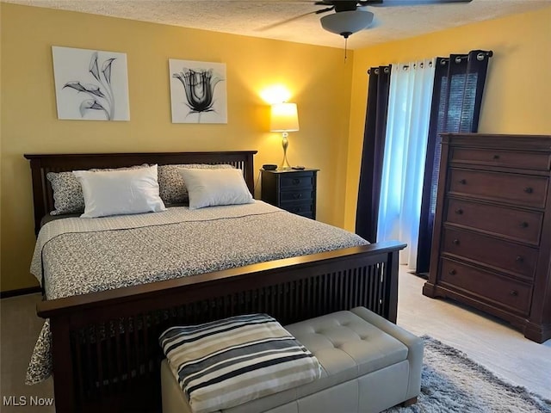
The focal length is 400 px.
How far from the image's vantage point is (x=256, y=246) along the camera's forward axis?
7.53ft

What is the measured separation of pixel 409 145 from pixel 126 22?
289cm

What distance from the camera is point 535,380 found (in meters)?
2.27

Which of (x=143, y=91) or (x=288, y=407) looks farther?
(x=143, y=91)

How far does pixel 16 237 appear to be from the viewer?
10.8ft

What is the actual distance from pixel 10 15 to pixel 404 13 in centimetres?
305

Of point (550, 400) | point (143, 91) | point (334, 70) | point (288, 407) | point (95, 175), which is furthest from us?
point (334, 70)

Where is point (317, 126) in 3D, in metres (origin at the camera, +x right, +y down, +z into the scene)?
(0.49, -0.93, 4.67)

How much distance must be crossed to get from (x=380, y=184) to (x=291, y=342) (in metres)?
3.02

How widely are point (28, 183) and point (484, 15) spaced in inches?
155

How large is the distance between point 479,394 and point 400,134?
2741 millimetres

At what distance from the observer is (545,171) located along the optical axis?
261 cm

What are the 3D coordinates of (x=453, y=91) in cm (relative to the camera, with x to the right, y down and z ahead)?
(159, -103, 356)

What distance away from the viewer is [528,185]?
271 cm

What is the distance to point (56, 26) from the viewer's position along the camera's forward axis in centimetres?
321

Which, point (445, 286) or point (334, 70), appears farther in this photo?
point (334, 70)

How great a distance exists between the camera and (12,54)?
310 centimetres

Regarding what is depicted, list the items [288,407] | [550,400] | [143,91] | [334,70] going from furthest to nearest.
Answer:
1. [334,70]
2. [143,91]
3. [550,400]
4. [288,407]

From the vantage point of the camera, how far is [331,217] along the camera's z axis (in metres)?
5.04

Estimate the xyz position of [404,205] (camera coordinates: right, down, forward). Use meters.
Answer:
(1.35, -0.01, 4.17)

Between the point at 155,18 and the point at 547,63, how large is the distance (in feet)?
10.4

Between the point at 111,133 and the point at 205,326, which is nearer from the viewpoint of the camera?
the point at 205,326

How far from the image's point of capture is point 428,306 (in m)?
3.25
